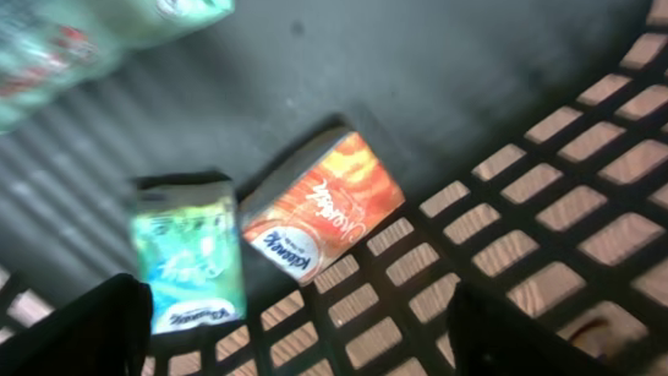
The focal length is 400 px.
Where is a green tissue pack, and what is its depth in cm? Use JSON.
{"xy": [186, 256], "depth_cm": 19.2}
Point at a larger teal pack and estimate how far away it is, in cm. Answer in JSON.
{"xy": [49, 9], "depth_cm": 14.4}
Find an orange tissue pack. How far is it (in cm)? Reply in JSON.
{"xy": [322, 203], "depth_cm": 20.0}
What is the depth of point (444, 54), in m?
0.213
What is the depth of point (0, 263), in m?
0.187
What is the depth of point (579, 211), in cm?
17.4
